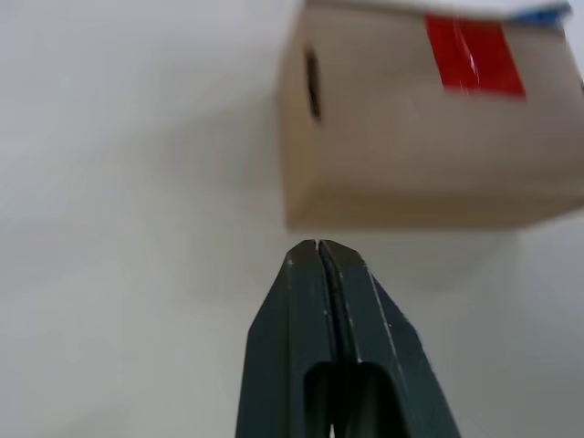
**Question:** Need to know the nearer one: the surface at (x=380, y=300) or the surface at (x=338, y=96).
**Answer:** The surface at (x=380, y=300).

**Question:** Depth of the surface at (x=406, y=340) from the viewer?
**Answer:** About 6.1 centimetres.

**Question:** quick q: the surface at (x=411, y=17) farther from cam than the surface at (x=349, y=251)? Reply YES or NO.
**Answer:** YES.

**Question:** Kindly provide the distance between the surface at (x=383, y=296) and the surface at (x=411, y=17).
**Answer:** About 13.9 centimetres.

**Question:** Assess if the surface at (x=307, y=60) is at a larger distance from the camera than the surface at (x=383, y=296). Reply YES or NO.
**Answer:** YES.

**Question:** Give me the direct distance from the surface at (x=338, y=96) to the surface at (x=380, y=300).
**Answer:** About 9.6 centimetres.

